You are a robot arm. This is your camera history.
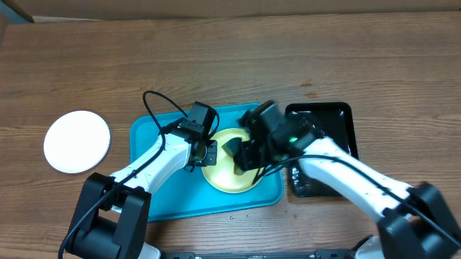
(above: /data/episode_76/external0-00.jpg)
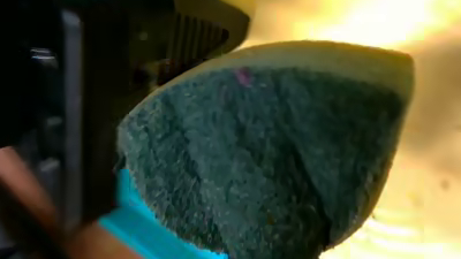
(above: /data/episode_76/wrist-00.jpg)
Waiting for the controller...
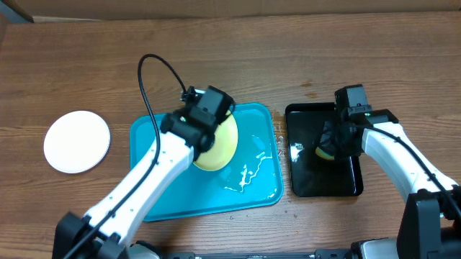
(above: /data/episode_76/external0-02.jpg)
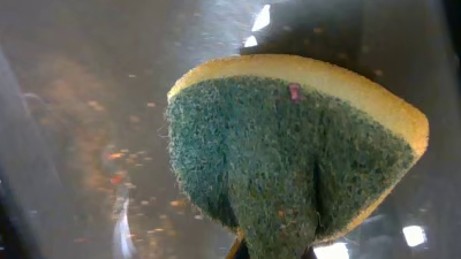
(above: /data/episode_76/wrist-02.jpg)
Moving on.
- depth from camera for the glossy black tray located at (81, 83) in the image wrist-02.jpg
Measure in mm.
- 141 mm
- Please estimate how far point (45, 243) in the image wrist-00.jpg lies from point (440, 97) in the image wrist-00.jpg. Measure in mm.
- 354 mm
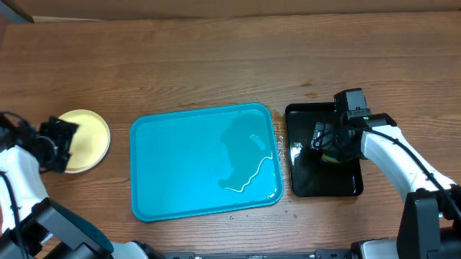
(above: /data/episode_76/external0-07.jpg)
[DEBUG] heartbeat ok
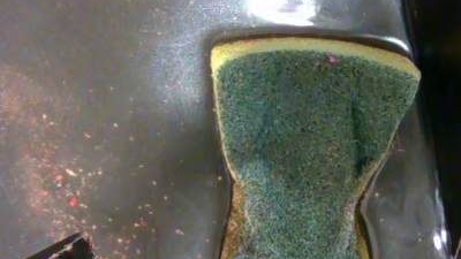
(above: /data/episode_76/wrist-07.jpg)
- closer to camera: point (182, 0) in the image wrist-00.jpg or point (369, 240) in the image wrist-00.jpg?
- point (182, 0) in the image wrist-00.jpg
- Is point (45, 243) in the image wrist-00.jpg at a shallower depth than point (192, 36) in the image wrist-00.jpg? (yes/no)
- no
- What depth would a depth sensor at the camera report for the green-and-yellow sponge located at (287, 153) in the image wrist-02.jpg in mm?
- 83 mm
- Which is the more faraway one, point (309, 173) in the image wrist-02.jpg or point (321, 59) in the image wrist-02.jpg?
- point (321, 59) in the image wrist-02.jpg
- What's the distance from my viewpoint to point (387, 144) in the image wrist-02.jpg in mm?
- 80 mm
